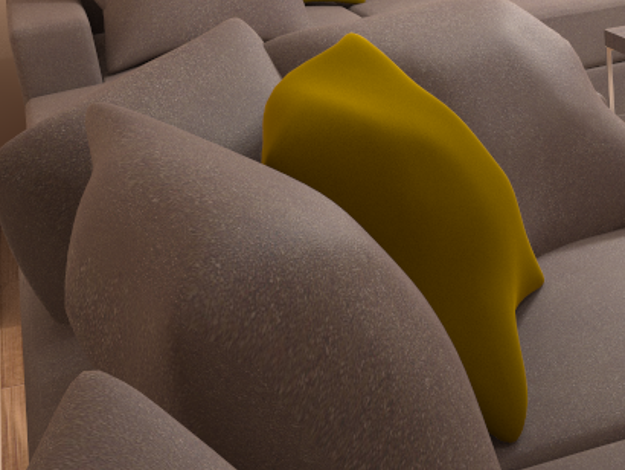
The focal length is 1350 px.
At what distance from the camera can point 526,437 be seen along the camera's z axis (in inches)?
76.4

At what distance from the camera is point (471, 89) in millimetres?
2577

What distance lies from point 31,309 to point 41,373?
0.27 meters

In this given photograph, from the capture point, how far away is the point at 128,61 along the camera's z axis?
4692mm

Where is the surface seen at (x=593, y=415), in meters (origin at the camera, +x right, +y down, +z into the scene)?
(0.42, 0.27, 1.96)

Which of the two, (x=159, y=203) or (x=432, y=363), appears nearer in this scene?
(x=159, y=203)

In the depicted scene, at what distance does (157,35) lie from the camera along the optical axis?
184 inches

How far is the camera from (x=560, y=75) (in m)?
2.71

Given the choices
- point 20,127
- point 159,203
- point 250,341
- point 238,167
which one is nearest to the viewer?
point 250,341

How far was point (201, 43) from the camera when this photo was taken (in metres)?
2.43

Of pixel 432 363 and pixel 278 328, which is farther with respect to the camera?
pixel 432 363

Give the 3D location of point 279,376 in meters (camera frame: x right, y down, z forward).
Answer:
(-0.03, 0.13, 1.25)

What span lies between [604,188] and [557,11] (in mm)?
2383

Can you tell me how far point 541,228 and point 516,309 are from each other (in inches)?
14.3

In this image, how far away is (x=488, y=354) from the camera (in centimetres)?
193

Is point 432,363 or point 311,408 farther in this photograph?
point 432,363

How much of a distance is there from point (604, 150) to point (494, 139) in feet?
0.88

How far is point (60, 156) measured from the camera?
6.53 ft

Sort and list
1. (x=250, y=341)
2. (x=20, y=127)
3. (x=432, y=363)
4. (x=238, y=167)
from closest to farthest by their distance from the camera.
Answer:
(x=250, y=341)
(x=432, y=363)
(x=238, y=167)
(x=20, y=127)

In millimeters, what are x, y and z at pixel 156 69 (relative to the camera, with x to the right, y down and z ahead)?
(-252, -268, 2280)

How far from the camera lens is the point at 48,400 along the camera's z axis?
181 centimetres

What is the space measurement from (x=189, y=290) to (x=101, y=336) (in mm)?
219

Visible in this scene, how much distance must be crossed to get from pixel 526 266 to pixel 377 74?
1.31 feet
